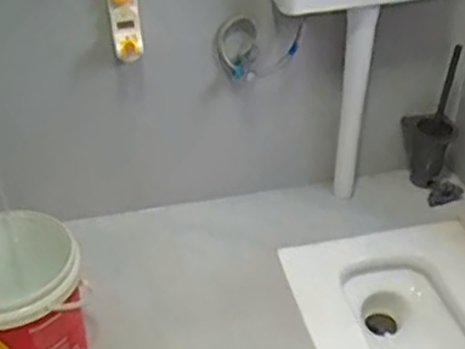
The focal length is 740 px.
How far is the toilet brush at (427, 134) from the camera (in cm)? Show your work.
Opposite edges: (456, 44), (456, 200)
Real size across the line of sight: about 37.8 cm
Size in the image = 200 - 44 = 156 px
Distance = focal length * real size / size in the image = 740 * 37.8 / 156 = 179.3 cm
